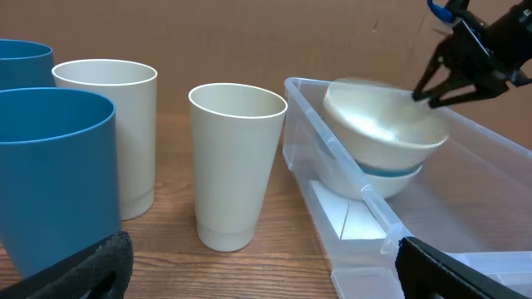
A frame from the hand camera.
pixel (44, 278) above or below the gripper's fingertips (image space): below
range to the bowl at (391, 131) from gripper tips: 440 mm
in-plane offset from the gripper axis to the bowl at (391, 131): 217 mm to the right, 106 mm down
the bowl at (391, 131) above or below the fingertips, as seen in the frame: above
